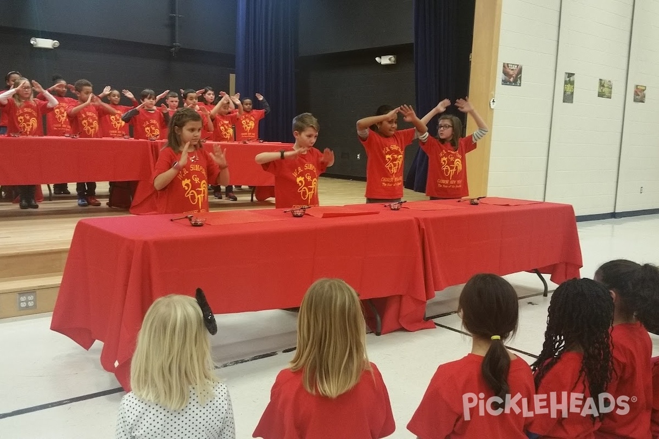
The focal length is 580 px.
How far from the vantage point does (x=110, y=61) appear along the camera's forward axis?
993cm

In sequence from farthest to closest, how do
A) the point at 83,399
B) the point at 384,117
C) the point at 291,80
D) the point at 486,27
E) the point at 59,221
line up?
the point at 291,80 > the point at 486,27 > the point at 59,221 > the point at 384,117 > the point at 83,399

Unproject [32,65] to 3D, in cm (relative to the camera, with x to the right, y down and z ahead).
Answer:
(-468, -243, 912)

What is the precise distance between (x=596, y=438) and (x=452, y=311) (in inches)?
80.8

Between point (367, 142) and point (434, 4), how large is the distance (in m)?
4.66

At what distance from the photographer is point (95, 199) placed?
6.28 m

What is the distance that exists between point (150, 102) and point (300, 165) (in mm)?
4017

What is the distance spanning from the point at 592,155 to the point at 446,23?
108 inches

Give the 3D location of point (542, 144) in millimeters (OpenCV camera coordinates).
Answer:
(2699, -948, 7324)

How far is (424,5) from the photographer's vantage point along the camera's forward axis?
8.13 metres

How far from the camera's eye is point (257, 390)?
8.31 feet

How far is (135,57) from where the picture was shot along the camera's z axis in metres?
10.2

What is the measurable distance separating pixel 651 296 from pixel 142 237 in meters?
1.89

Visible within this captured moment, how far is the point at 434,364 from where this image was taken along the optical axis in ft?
9.46

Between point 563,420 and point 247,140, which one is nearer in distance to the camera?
point 563,420

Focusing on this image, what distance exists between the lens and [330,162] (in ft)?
12.3

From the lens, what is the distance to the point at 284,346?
10.1 feet

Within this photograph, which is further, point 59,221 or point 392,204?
point 59,221

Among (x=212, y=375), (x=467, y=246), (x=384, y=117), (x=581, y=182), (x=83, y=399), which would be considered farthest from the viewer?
(x=581, y=182)

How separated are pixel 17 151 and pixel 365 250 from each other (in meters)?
3.50

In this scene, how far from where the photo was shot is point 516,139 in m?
6.97

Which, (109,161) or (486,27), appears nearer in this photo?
(109,161)

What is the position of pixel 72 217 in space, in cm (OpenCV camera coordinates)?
(-241, -2, 542)
